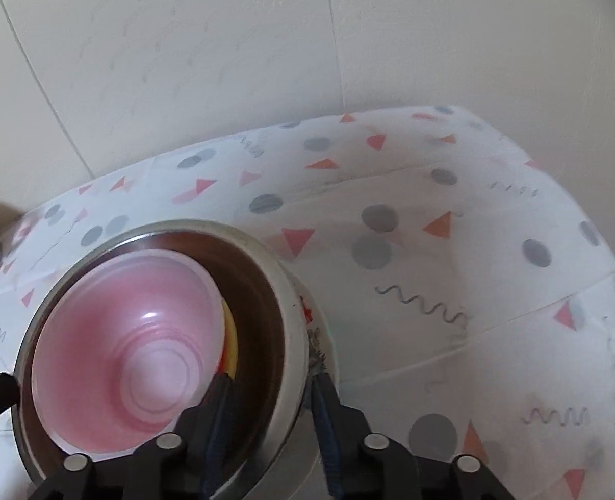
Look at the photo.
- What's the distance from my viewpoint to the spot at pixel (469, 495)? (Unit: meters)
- 0.049 m
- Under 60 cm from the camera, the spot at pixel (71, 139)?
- yep
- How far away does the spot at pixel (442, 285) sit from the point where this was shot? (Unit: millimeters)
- 214 mm
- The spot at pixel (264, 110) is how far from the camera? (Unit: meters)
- 0.413 m
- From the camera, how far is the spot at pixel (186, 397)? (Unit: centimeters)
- 15.0 cm
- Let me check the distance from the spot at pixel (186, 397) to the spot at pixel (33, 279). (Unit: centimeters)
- 27.8 cm
